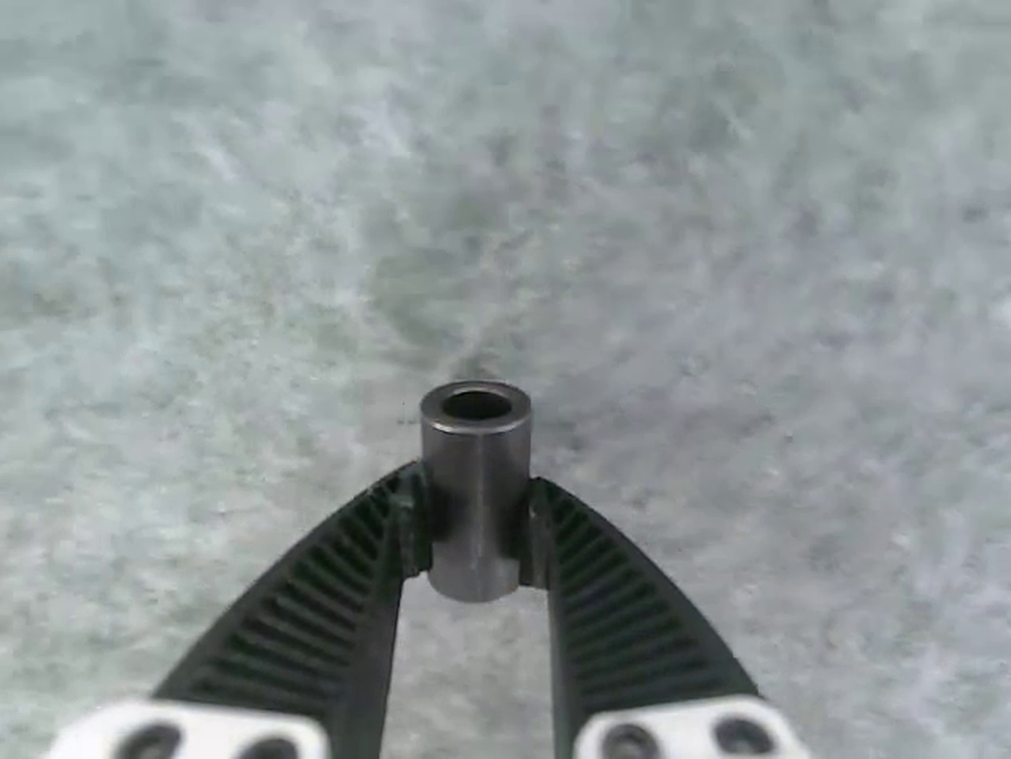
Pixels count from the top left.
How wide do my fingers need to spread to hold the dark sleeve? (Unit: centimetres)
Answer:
About 1.6cm
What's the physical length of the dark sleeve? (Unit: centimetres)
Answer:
About 3.8cm
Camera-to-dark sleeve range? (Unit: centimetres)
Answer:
About 11.2cm
